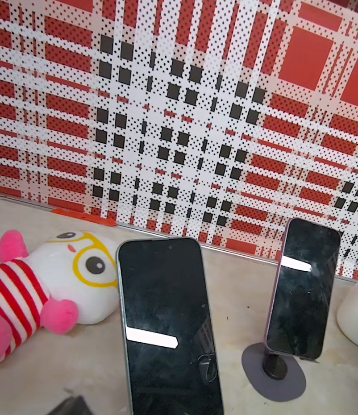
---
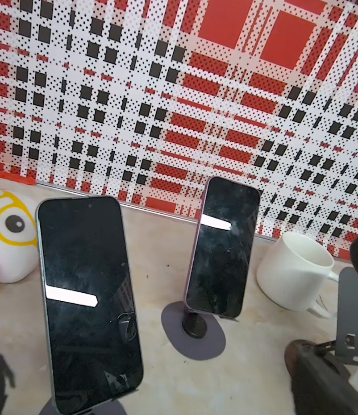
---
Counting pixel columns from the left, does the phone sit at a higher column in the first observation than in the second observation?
Yes.
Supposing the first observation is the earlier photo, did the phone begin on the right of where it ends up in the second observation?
Yes.
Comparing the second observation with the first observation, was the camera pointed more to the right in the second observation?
Yes.
